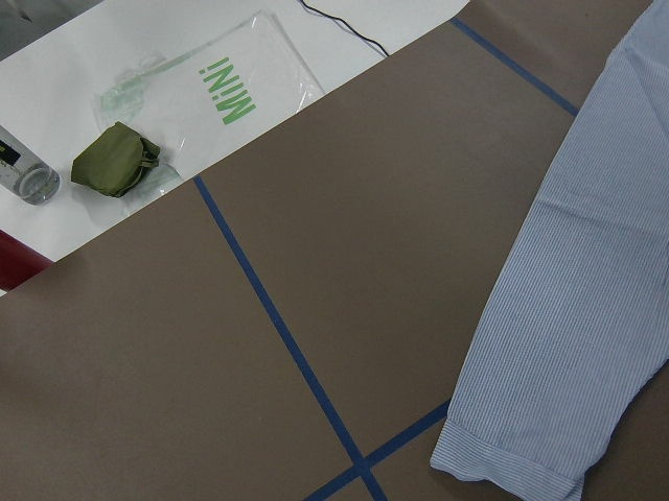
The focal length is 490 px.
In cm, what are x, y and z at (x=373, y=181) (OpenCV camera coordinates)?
(4.4, -8.3, 55.7)

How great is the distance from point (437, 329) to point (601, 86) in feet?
1.123

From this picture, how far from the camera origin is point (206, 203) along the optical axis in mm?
595

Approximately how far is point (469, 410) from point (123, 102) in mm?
781

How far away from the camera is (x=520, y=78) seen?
57.9 cm

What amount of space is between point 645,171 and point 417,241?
0.239 meters

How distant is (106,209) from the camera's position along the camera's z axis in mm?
755

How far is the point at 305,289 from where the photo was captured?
1.684ft

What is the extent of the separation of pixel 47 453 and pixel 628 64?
757mm

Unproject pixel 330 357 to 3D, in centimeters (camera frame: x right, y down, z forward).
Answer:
(-0.4, 10.2, 47.5)

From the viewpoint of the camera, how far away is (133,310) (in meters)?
0.547

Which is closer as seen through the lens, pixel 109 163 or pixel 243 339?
pixel 243 339

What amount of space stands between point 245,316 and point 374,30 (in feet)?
1.852

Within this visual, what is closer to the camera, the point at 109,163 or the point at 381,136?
the point at 381,136

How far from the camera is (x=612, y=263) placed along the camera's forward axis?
45.7cm

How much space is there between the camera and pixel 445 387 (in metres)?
0.440

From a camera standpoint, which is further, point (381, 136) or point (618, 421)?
point (381, 136)

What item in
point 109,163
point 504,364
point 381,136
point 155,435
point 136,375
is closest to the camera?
point 504,364

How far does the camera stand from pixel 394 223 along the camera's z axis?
526 mm

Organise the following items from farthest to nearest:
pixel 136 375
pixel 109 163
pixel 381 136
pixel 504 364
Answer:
pixel 109 163 → pixel 381 136 → pixel 136 375 → pixel 504 364

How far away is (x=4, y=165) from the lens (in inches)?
28.66

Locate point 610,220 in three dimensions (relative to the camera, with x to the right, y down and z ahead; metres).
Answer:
(0.270, -0.032, 0.475)

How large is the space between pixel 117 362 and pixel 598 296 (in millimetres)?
487
